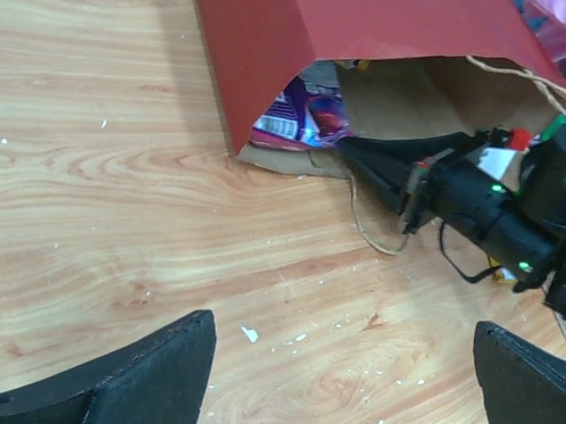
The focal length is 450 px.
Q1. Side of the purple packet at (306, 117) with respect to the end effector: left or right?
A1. Left.

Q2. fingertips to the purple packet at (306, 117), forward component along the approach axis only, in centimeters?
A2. 27.3 cm.

